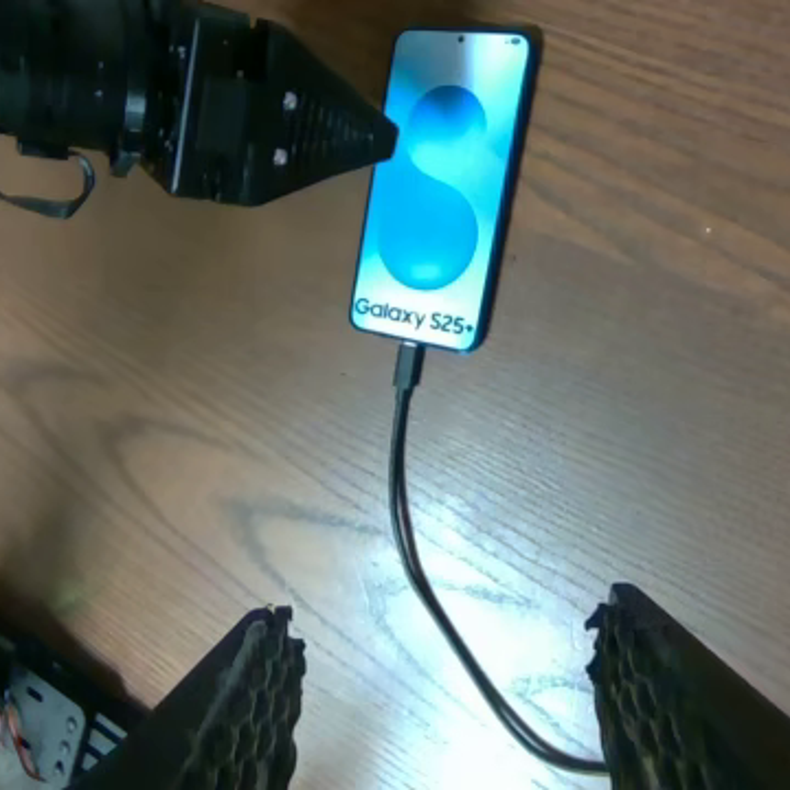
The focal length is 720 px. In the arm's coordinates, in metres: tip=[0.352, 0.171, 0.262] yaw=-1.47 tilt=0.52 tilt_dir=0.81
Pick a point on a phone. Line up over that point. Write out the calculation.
Phone: pixel (461, 77)
Going straight down, the gripper lands at: (618, 442)
Error right in the image ~ -0.075 m
Error up in the image ~ 0.178 m
Image right, in the arm's axes = (cos(yaw), sin(yaw)) = (cos(-1.47), sin(-1.47)) = (0.101, -0.995)
Image up, in the arm's axes = (-sin(yaw), cos(yaw)) = (0.995, 0.101)
Move = error right * image right + error up * image up = -0.075 * (0.101, -0.995) + 0.178 * (0.995, 0.101) = (0.170, 0.093) m
Target = tip + move = (0.352, 0.171) + (0.170, 0.093) = (0.522, 0.264) m
Distance to move = sqrt(0.170**2 + 0.093**2) = 0.194 m
Lined up to begin with (within 0.02 m)? 0.194 >= 0.02, so no
